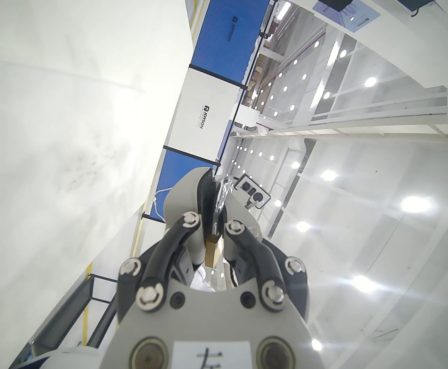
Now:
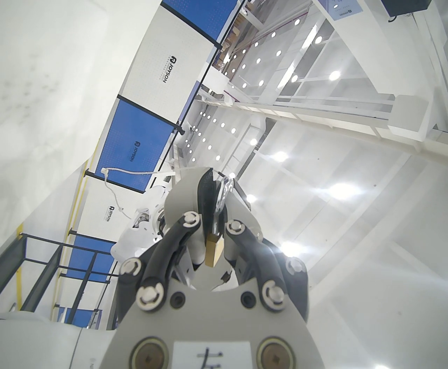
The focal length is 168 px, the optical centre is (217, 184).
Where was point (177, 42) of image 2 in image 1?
[208, 93]
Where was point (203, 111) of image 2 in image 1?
[240, 145]
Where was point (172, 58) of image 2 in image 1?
[205, 107]
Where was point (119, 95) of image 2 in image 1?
[165, 146]
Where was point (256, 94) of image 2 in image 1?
[289, 119]
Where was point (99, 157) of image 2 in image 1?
[153, 200]
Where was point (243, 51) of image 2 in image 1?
[269, 84]
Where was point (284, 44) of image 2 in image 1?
[308, 67]
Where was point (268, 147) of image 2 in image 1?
[312, 168]
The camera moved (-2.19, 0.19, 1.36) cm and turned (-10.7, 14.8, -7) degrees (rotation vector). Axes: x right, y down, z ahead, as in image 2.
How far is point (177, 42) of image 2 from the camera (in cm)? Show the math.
Match in image 1: (208, 93)
Lens distortion: too large to triangulate
Depth by eye: about 237.8 cm
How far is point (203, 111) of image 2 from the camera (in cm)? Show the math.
Match in image 1: (240, 145)
Lens distortion: small
Corrected for the turn = (240, 145) rotated by (10.7, -14.8, 7) degrees = (203, 111)
Shift in x = 203 - 203 = 0 px, too small to triangulate
Depth by eye: about 1373.8 cm
